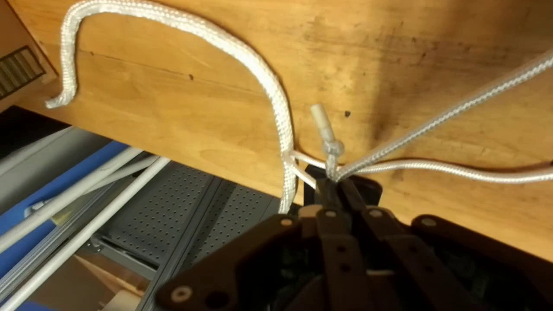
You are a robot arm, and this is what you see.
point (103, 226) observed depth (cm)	100.1
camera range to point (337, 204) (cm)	14.1
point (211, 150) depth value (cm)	38.1
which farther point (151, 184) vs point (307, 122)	point (151, 184)
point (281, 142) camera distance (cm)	30.0
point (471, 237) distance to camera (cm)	11.1
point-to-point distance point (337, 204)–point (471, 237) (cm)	5.1
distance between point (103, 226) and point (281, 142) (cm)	92.2
